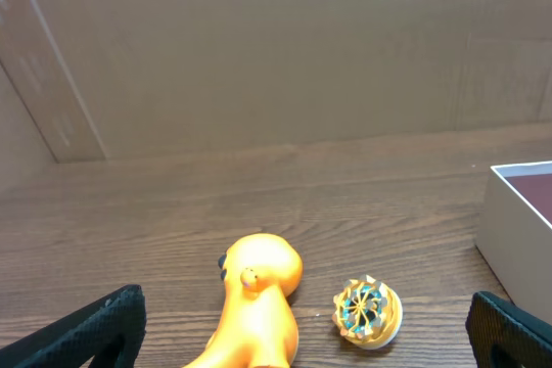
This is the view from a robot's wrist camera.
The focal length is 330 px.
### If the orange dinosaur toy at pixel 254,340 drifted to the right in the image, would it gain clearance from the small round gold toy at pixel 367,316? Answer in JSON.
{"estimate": "no"}

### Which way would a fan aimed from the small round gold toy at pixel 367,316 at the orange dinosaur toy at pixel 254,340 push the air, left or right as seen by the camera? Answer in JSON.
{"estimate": "left"}

